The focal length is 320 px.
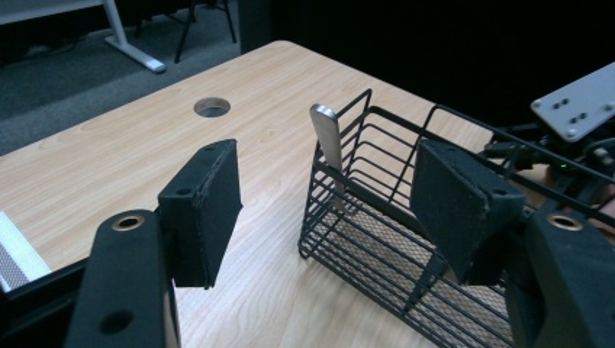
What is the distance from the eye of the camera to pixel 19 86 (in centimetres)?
151.5

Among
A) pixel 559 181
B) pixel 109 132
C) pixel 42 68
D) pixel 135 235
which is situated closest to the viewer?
pixel 135 235

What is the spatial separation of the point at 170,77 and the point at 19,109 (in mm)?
661

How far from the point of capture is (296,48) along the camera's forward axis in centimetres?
58.8

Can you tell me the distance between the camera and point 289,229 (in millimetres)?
307

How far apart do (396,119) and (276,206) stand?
153 mm

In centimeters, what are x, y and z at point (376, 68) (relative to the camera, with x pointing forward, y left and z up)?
(114.9, -25.1, 38.6)

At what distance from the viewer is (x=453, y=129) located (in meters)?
0.454

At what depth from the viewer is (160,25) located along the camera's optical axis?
2.121 metres

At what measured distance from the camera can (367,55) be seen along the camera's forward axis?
1150mm

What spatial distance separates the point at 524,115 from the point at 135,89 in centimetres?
165.3

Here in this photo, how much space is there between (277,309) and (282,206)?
10.5 centimetres

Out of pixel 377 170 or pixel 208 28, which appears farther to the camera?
pixel 208 28

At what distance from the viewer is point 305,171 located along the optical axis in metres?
0.365

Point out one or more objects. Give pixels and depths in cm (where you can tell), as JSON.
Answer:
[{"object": "basket", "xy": [406, 239]}, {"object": "flat metal utensil handle", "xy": [327, 148], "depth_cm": 16.1}]

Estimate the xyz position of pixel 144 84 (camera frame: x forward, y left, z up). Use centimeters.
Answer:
(160.8, 83.9, 46.0)

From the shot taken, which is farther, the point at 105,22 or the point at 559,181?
the point at 105,22

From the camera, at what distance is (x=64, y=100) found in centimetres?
146.6
